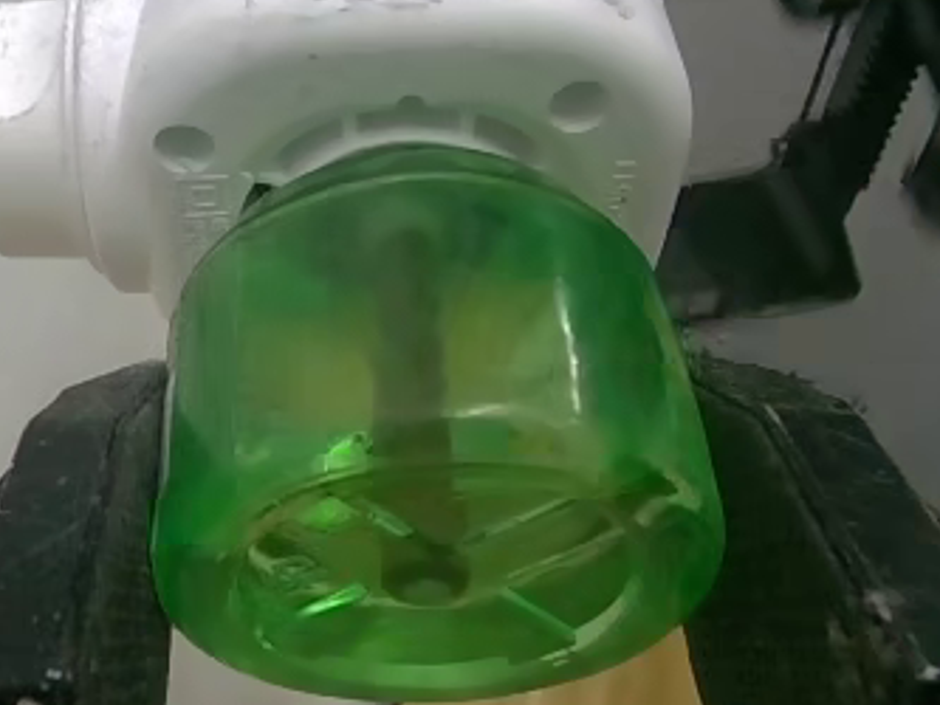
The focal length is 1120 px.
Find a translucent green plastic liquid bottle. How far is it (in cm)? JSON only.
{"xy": [444, 489], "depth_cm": 7.1}
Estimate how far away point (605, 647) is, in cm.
8.3
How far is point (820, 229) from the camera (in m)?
0.156
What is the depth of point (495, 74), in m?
0.084
